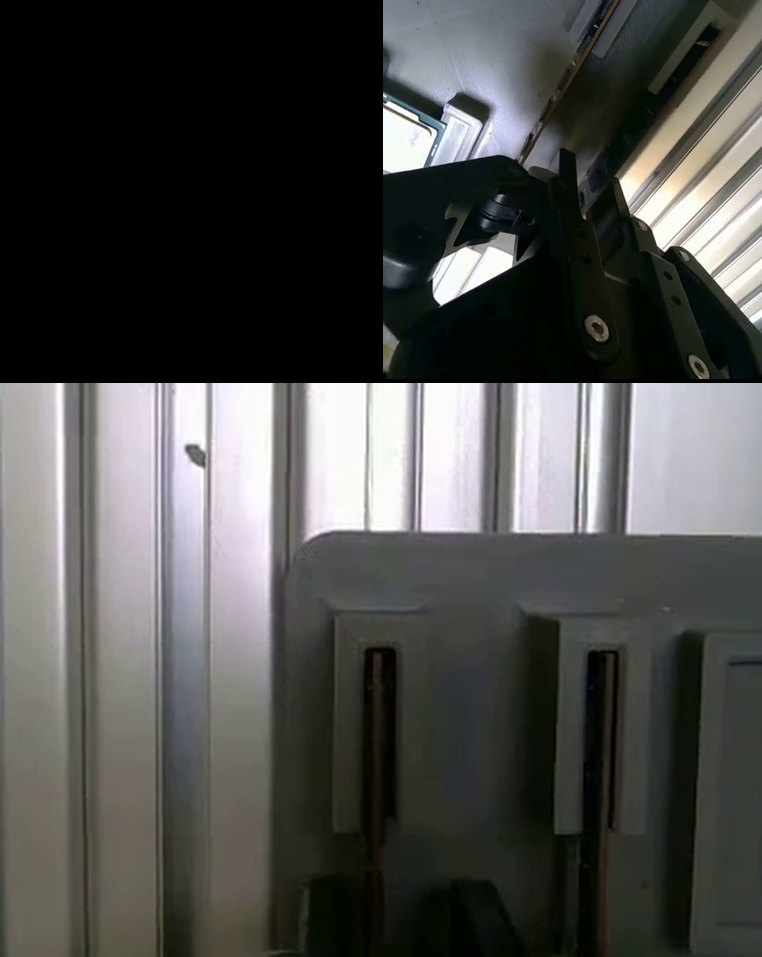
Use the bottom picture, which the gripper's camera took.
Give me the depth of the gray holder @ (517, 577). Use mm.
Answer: Depth: 164 mm.
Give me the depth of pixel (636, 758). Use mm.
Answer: Depth: 152 mm.
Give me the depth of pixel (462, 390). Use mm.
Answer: Depth: 170 mm.
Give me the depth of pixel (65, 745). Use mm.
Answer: Depth: 172 mm.
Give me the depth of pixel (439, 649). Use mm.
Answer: Depth: 164 mm.
